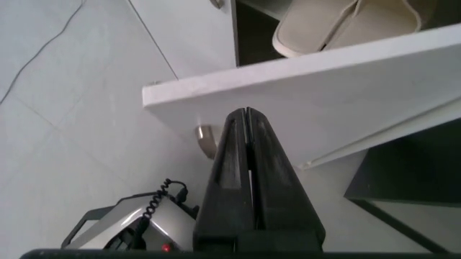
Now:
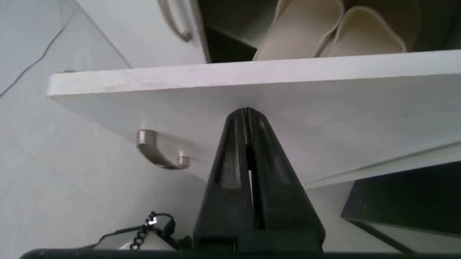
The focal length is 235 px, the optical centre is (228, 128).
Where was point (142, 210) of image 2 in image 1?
[156, 178]
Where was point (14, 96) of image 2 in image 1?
[36, 68]
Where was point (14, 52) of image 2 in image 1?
[36, 25]
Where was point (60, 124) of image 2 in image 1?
[79, 96]
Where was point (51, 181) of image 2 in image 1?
[71, 150]
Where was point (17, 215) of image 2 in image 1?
[40, 179]
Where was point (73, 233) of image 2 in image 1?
[90, 198]
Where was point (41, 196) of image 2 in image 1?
[61, 163]
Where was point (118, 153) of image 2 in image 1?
[134, 126]
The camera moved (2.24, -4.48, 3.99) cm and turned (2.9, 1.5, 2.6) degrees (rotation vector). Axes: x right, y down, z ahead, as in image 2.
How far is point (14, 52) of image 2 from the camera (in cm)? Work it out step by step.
In image 1: (36, 25)
Lens distortion: small
With the camera's turn undone = (36, 25) rotated by (-2.9, -1.5, -2.6) degrees = (25, 46)
Parallax in x = 25 - 14 = 11 px
Pixels from centre = 25 - 228 = -203 px
Depth = (focal length * move right - pixels from centre * move ahead) / parallax = (235 * 2.24 - (-203) * 3.99) / 11 = (526.4 - (-809.97)) / 11 = 1336.37 / 11 = 121.5 cm
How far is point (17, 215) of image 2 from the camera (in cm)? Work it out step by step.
In image 1: (40, 179)
Lens distortion: small
With the camera's turn undone = (40, 179) rotated by (-2.9, -1.5, -2.6) degrees = (30, 202)
Parallax in x = 30 - 17 = 13 px
Pixels from centre = 30 - 228 = -198 px
Depth = (focal length * move right - pixels from centre * move ahead) / parallax = (235 * 2.24 - (-198) * 3.99) / 13 = (526.4 - (-790.02)) / 13 = 1316.42 / 13 = 101.3 cm
